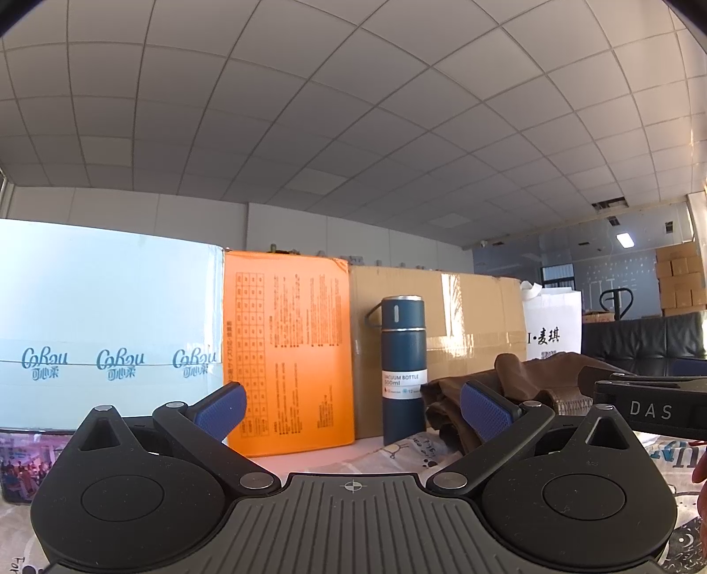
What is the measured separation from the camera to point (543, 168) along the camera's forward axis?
2.861 meters

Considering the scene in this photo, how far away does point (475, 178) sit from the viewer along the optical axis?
326.8 centimetres

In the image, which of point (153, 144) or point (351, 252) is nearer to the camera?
point (153, 144)

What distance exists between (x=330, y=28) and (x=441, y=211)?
3153 millimetres

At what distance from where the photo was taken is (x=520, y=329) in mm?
632

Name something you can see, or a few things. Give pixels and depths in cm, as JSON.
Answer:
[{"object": "printed bedsheet", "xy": [407, 446], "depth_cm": 37.1}]

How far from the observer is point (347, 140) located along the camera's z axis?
8.648ft

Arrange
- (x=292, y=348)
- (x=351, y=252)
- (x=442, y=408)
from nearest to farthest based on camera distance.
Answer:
(x=442, y=408) < (x=292, y=348) < (x=351, y=252)

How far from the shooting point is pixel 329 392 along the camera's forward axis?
1.478 ft

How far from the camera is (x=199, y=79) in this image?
65.25 inches

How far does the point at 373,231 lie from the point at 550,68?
3.495 metres

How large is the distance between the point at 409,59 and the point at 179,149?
210.3 centimetres

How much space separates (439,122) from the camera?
2335mm

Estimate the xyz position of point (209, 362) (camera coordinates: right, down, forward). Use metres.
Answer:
(-0.159, 0.066, 0.332)

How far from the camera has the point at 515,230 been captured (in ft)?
15.806

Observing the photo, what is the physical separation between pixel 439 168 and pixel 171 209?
3.007 m

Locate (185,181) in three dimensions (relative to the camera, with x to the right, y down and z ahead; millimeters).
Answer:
(-1823, -1297, 3063)

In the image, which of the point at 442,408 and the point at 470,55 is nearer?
the point at 442,408
